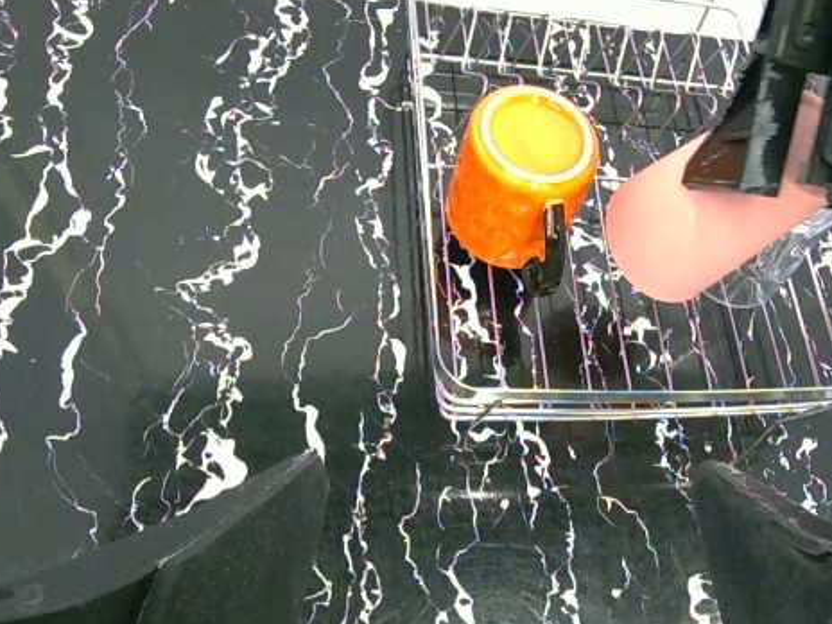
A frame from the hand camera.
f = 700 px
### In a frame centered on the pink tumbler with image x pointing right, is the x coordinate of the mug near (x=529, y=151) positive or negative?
negative

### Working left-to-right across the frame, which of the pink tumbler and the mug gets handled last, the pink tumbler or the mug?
the pink tumbler

